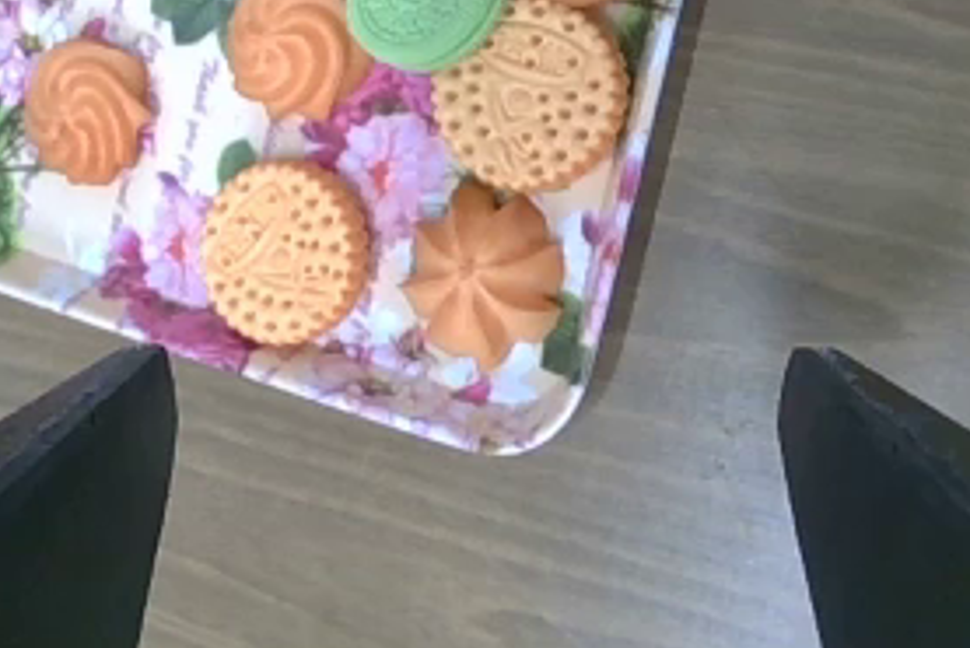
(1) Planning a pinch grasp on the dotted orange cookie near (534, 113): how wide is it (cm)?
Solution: 4.6 cm.
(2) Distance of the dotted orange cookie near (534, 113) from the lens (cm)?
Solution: 32.5 cm.
